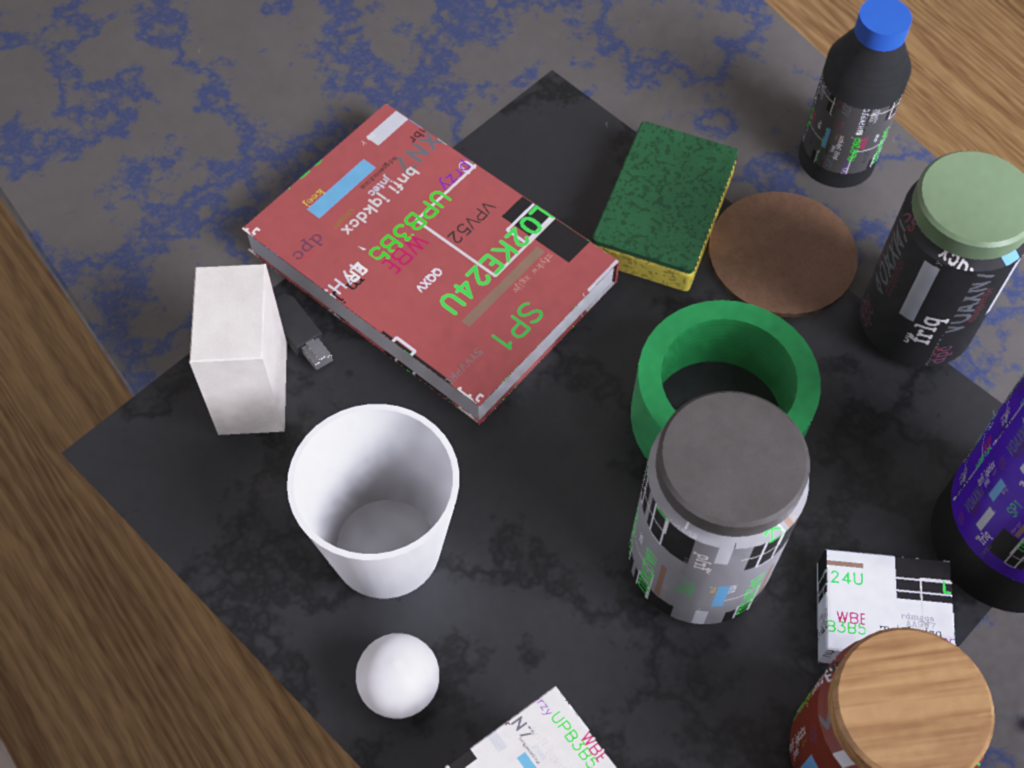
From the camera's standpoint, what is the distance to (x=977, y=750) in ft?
1.979

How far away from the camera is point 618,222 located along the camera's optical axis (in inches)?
32.62

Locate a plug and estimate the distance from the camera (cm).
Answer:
[302, 332], 80.5 cm

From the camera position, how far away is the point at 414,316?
79.7 centimetres

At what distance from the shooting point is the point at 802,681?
2.350 ft

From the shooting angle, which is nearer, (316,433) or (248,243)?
(316,433)

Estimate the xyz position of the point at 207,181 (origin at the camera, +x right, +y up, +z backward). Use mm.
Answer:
(-197, 131, -874)

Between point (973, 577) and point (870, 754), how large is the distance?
0.163 metres

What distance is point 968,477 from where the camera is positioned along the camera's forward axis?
0.698m

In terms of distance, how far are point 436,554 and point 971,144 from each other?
157.1 centimetres

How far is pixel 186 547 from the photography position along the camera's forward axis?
75.0 centimetres

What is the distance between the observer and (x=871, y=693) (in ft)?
2.019

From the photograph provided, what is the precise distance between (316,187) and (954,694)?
0.476 m

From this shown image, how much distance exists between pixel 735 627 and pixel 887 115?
0.326 metres

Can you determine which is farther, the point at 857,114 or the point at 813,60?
the point at 813,60

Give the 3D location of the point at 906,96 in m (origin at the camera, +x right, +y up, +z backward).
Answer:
(0.606, 0.441, -2.073)

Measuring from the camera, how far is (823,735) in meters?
0.626

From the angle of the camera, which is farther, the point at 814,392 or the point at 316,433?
the point at 814,392

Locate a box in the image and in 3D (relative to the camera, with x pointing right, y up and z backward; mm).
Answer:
(239,349), at (-144, 18, -713)
